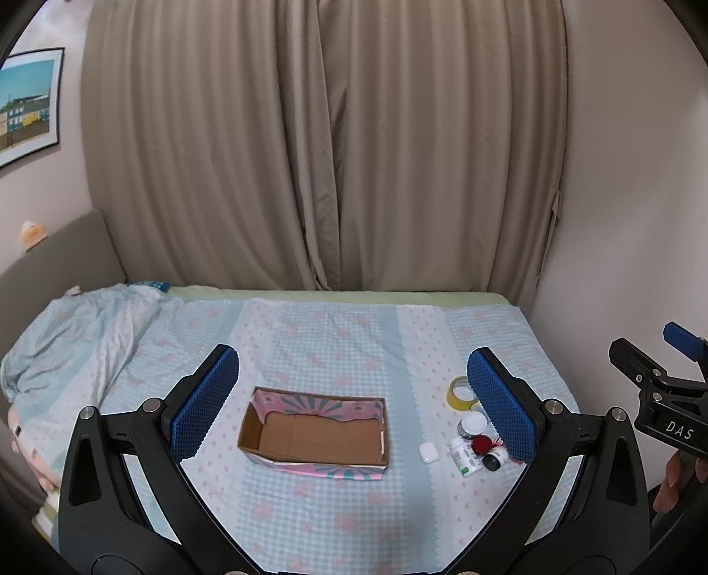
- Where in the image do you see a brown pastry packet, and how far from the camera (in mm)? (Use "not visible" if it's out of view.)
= not visible
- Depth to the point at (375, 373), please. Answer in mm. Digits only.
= 735
